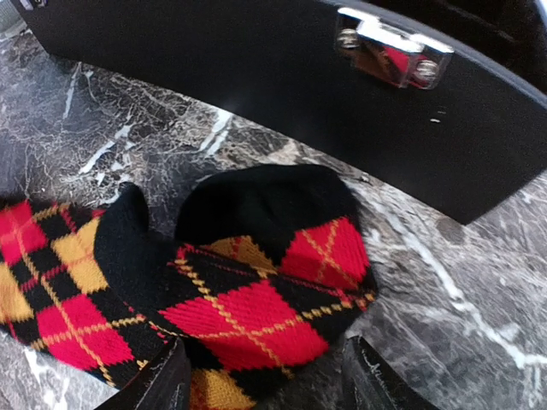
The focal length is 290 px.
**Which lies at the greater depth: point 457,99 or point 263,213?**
Probably point 263,213.

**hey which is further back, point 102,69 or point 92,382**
Point 102,69 is the farther one.

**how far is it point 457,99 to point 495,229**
~84 millimeters

